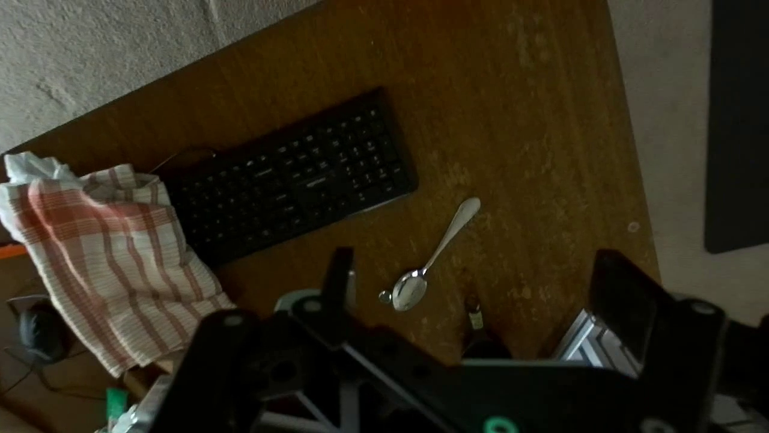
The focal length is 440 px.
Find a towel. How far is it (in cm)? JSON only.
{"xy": [134, 290], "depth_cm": 58.1}
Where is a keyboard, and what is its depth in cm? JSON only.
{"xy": [327, 167], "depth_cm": 55.2}
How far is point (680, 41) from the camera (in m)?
1.064
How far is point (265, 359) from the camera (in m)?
0.110
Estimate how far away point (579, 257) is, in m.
0.618
